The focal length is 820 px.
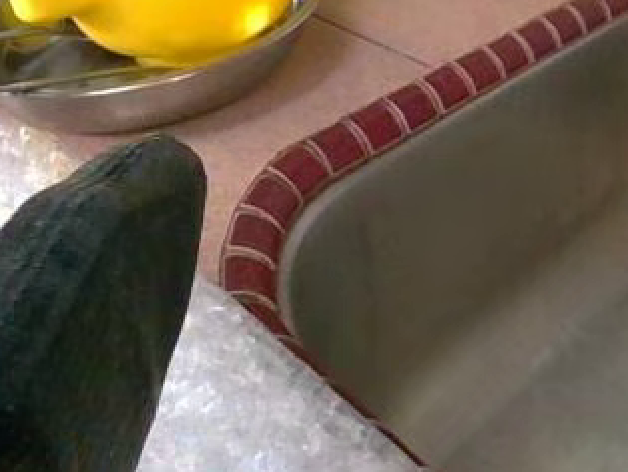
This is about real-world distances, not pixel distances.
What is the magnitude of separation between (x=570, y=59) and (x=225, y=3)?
0.161m

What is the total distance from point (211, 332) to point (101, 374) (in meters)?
0.107

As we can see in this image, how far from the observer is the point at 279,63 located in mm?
339

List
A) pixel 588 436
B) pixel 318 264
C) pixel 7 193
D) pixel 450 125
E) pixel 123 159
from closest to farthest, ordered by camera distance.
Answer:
pixel 123 159 → pixel 7 193 → pixel 318 264 → pixel 450 125 → pixel 588 436

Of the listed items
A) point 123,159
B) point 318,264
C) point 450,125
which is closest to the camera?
point 123,159

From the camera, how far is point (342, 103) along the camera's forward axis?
324 mm

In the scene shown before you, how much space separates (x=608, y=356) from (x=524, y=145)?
0.390ft

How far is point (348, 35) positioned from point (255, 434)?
248mm

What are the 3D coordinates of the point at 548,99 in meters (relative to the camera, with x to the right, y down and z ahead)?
(0.109, -0.063, 0.361)

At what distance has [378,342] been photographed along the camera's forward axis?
1.158 feet

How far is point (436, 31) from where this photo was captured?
360 millimetres

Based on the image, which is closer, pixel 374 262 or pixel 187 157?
pixel 187 157

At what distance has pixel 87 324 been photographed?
0.234 ft

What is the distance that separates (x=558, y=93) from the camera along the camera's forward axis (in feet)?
1.193

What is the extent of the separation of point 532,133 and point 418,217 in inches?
2.92

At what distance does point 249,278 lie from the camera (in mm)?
255

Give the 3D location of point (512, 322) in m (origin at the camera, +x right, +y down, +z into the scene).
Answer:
(0.099, 0.043, 0.403)

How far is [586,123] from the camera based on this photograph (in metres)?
0.387

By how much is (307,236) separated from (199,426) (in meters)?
0.132

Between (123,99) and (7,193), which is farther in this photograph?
(123,99)

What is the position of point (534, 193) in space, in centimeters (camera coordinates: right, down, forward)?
(10.7, -2.0, 38.4)

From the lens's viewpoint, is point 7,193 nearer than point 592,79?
Yes

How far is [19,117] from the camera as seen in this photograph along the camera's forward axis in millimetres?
333
